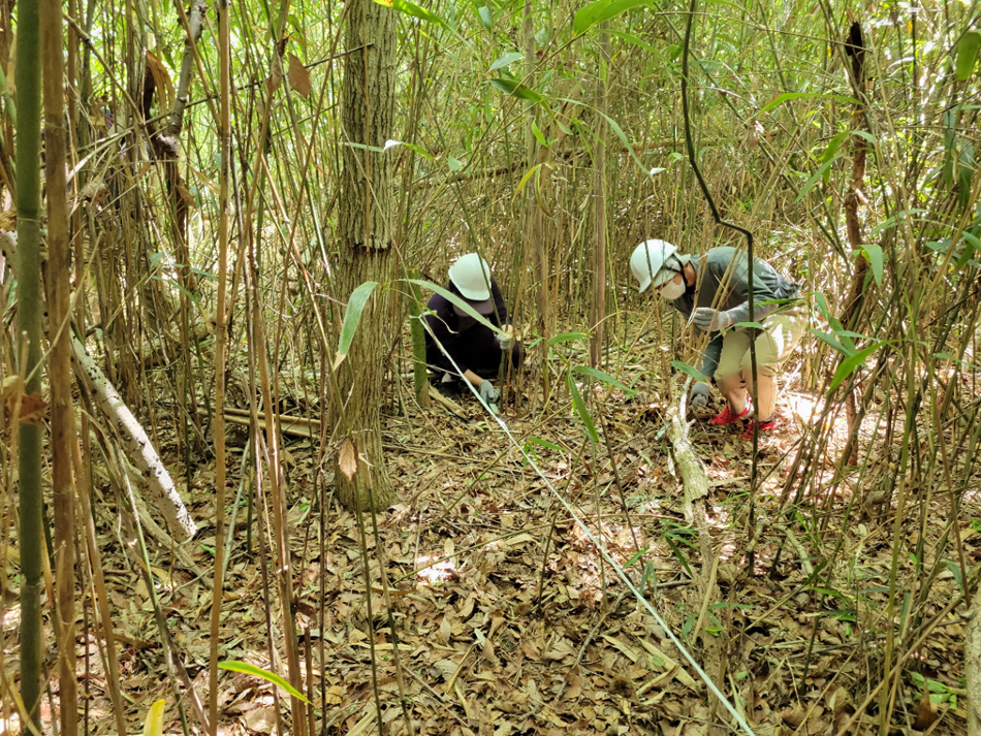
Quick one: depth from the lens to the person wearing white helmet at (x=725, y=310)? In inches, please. 184.7 in
